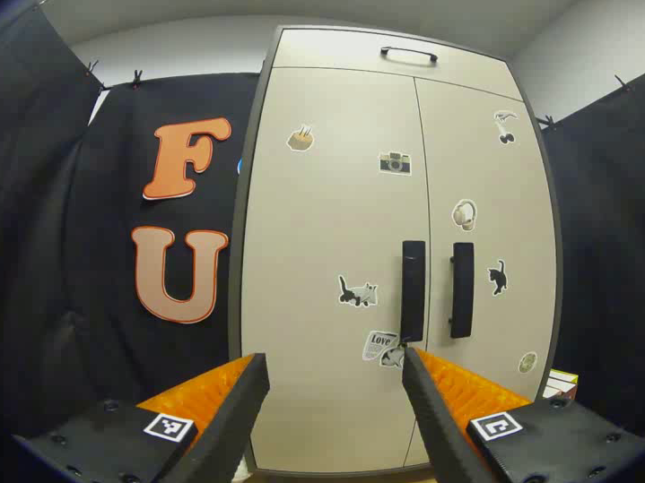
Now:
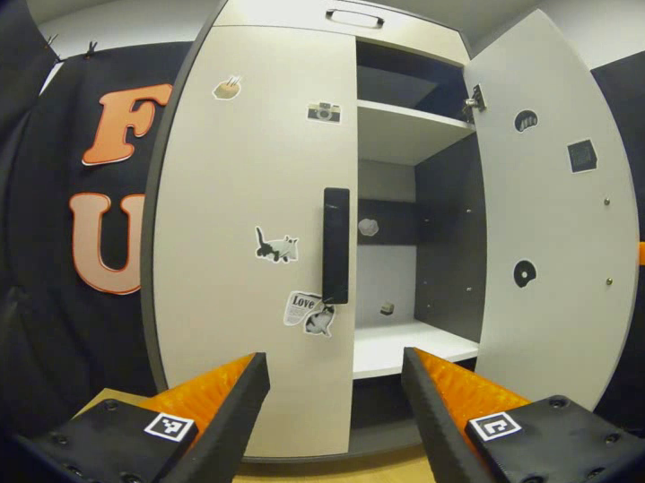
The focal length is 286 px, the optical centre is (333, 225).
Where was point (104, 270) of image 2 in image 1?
[168, 300]
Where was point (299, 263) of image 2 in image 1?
[378, 306]
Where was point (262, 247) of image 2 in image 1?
[345, 294]
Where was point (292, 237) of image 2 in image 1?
[372, 284]
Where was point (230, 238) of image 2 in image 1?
[314, 285]
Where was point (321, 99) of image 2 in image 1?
[391, 149]
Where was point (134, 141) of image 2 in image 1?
[194, 176]
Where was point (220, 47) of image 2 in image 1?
[284, 91]
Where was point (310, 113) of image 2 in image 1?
[382, 164]
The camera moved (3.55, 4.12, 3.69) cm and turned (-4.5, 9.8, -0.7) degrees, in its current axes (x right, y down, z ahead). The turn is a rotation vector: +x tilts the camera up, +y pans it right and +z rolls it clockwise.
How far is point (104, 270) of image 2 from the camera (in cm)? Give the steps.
In image 1: (168, 300)
Lens distortion: too large to triangulate
Depth ≈ 61.7 cm
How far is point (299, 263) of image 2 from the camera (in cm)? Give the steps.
In image 1: (378, 306)
Lens distortion: too large to triangulate
Depth ≈ 34.3 cm
